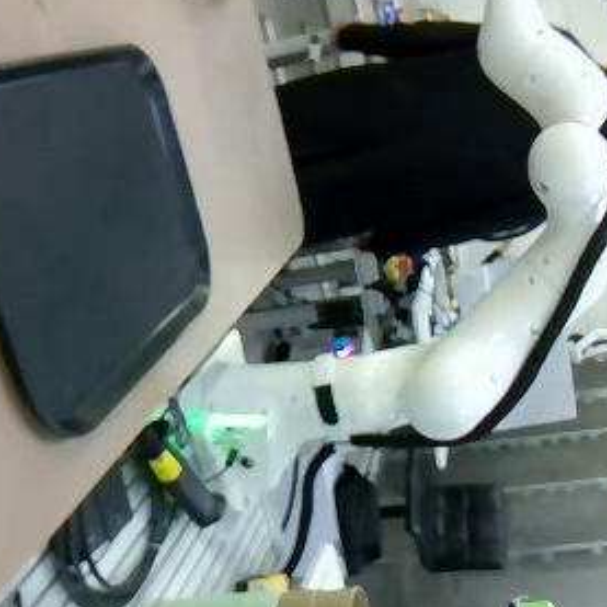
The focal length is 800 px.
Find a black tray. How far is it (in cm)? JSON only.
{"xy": [64, 161], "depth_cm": 59.4}
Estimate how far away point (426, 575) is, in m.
3.925
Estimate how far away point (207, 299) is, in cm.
78.2
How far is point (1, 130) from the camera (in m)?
0.521
